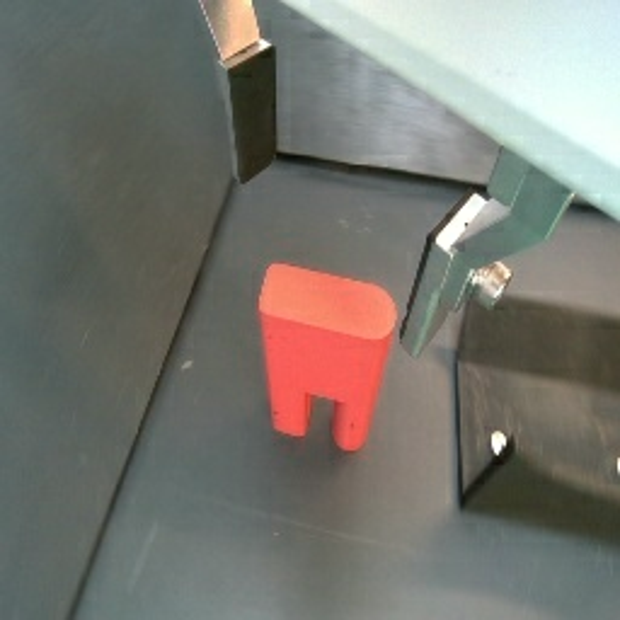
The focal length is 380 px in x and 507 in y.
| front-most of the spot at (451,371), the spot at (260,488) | spot at (260,488) |
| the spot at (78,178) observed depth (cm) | 24.7 |
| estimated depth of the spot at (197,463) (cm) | 24.5 |
